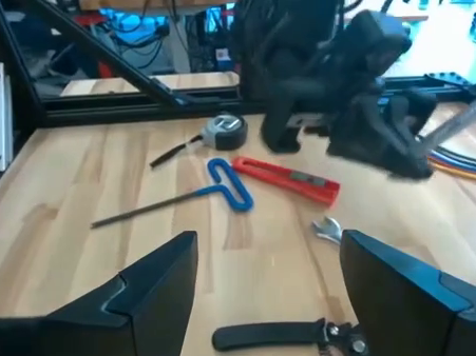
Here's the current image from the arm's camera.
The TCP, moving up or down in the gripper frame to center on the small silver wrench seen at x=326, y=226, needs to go 0.118 m down.
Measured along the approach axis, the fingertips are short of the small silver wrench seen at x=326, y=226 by 0.241 m.
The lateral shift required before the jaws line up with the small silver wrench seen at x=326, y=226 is 0.075 m to the right.
